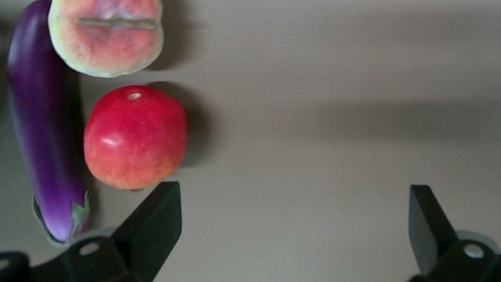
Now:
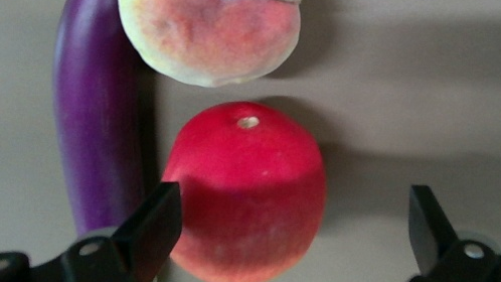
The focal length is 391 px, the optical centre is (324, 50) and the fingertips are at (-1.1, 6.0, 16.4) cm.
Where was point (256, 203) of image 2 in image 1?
[137, 137]
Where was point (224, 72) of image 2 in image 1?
[114, 68]
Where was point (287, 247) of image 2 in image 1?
[158, 161]
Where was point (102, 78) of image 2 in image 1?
[42, 76]
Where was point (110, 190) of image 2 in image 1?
[52, 148]
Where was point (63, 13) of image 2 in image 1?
[13, 36]
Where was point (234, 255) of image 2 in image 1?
[127, 165]
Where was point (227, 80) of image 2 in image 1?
[118, 73]
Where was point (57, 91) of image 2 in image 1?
[13, 86]
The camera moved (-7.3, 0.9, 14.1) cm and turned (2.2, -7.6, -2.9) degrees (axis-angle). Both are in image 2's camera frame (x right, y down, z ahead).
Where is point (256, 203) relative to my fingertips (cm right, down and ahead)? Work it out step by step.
Match in image 1: (137, 137)
Lens distortion: small
Without the rotation = (137, 137) rotated by (-2.2, 7.6, 2.9) degrees = (192, 140)
Parallax in x = 192 − 256 = -64 px
Pixels from centre = 192 − 324 = -132 px
Depth = (focal length × move right − pixels from centre × move ahead) / parallax = (391 × (-7.3) − (-132) × 14.1) / (-64) = (-2854.3 − (-1861.2)) / (-64) = -993.1 / (-64) = 15.5 cm
Right of the camera = (x − centre x) × depth / focal length = (256 − 324) × 15.5 / 391 = -2.7 cm
Down from the camera = (y − centre y) × depth / focal length = (203 − 50) × 15.5 / 391 = 6.1 cm
Offset = (right, down, depth) − fingertips = (-2.7, 6.1, 15.5) − (-1.1, 6.0, 16.4) = (-1.6, 0.1, -0.9) cm
Would closing now pinch that exact spot? yes
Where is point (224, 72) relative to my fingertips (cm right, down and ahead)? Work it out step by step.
Match in image 1: (114, 68)
Lens distortion: small
Without the rotation = (114, 68) rotated by (-2.2, 7.6, 2.9) degrees = (175, 73)
Parallax in x = 175 − 224 = -49 px
Pixels from centre = 175 − 324 = -149 px
Depth = (focal length × move right − pixels from centre × move ahead) / parallax = (391 × (-7.3) − (-149) × 14.1) / (-49) = (-2854.3 − (-2100.9)) / (-49) = -753.4 / (-49) = 15.4 cm
Right of the camera = (x − centre x) × depth / focal length = (224 − 324) × 15.4 / 391 = -3.9 cm
Down from the camera = (y − centre y) × depth / focal length = (72 − 50) × 15.4 / 391 = 0.9 cm
Offset = (right, down, depth) − fingertips = (-3.9, 0.9, 15.4) − (-1.1, 6.0, 16.4) = (-2.8, -5.1, -1.0) cm
Would closing now pinch that exact spot? no
